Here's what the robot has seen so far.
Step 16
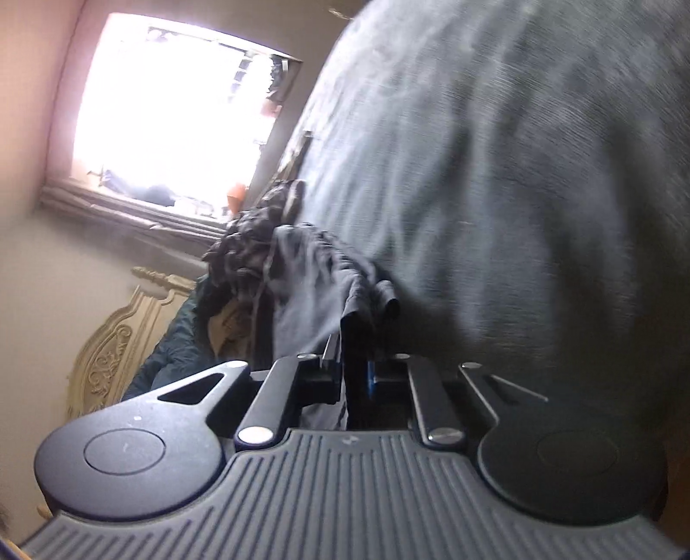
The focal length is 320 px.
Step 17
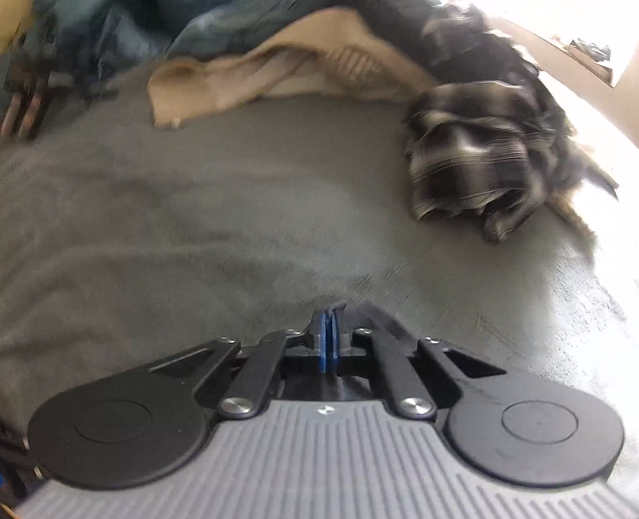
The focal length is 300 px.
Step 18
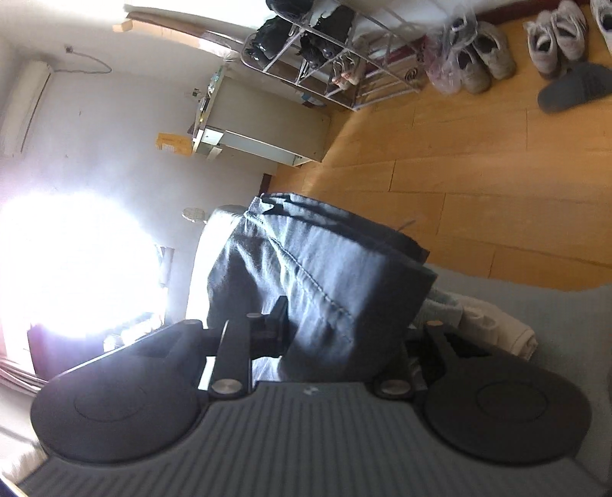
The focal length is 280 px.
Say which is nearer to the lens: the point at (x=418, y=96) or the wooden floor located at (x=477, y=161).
wooden floor located at (x=477, y=161)

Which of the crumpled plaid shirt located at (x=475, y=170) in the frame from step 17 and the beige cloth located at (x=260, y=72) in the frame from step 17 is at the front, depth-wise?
crumpled plaid shirt

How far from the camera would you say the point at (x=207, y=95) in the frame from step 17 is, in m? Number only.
0.359

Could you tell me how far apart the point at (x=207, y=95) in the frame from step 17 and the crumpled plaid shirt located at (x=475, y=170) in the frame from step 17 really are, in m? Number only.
0.353

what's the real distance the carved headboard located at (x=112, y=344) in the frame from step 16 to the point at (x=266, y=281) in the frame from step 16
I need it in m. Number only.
1.614

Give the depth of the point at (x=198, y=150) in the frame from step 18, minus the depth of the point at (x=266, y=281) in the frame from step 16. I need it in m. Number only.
1.211

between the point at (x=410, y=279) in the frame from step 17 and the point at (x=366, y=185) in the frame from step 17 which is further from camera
point at (x=366, y=185) in the frame from step 17

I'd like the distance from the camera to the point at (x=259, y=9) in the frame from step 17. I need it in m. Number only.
0.375

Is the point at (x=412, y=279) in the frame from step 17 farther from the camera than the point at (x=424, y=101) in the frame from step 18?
No

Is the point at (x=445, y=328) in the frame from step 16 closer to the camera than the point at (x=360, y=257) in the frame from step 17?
Yes

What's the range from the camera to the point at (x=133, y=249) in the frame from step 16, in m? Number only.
2.160

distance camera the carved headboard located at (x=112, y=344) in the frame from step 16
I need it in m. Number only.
1.447

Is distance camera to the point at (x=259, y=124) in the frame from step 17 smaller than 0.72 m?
Yes

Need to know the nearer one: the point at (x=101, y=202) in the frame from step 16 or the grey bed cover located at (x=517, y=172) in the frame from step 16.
grey bed cover located at (x=517, y=172) in the frame from step 16

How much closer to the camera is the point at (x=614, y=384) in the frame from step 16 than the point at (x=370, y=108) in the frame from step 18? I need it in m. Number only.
1.131

